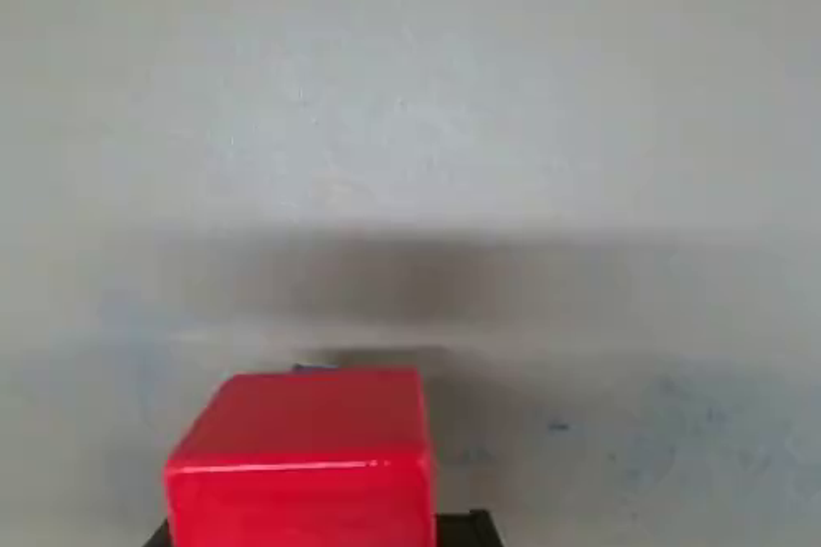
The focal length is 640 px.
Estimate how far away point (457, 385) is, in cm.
22.5
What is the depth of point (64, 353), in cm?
23.0
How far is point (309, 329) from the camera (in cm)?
22.4
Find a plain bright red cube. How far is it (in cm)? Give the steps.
Pixel: (301, 501)
Edges: (172, 532), (433, 517)
Size in the image = √((433 - 172)² + (532 - 517)²) = 261 px
Physical size ≈ 4.6 cm
Distance from the camera = focal length × physical size / size in the image = 640 × 4.6 / 261 = 11.3 cm
